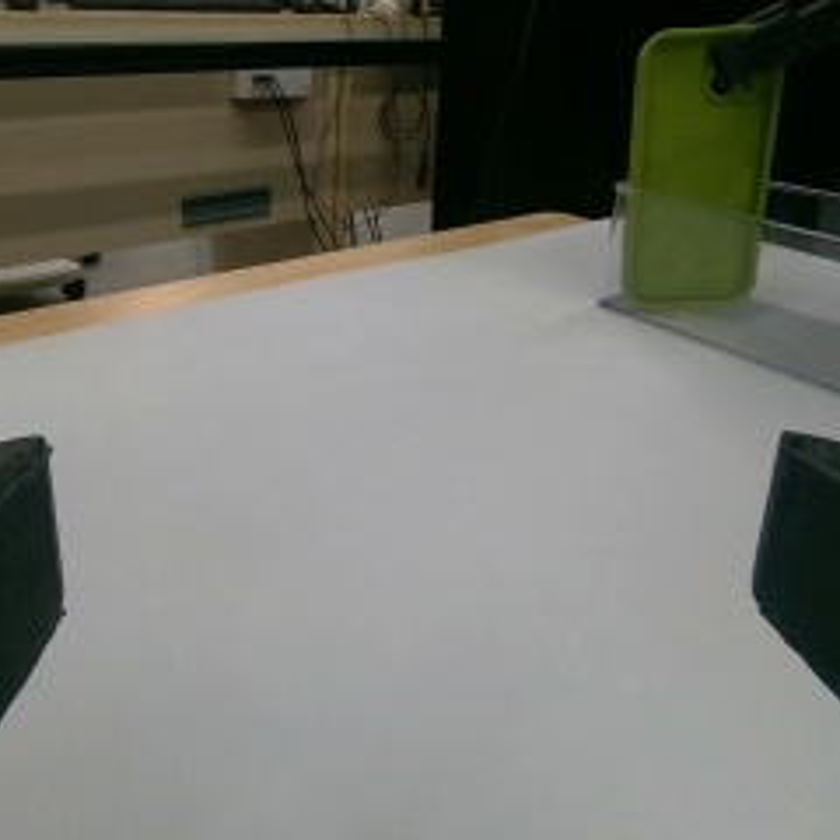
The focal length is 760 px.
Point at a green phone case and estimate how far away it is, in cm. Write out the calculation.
Location: (701, 131)
Opposite edges: (632, 159), (767, 173)
Apparent span = sqrt((767 - 632)**2 + (173 - 159)**2) = 136 px
Real span ~ 7.9 cm
Distance from the camera = focal length * real span / apparent span = 760 * 7.9 / 136 = 44.1 cm
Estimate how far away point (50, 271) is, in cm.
199.9
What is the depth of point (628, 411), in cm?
35.0
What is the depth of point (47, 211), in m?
1.383
